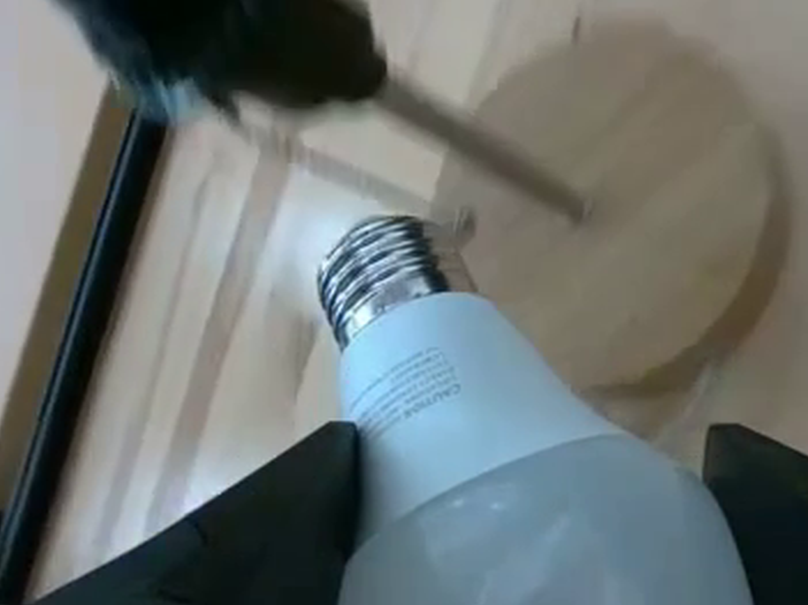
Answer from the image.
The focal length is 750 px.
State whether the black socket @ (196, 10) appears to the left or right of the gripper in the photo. left
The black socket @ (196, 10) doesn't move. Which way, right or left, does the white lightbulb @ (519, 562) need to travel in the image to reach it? left
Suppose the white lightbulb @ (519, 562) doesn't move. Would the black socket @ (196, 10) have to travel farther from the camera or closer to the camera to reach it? closer
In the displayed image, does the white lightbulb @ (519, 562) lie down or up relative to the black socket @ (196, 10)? down
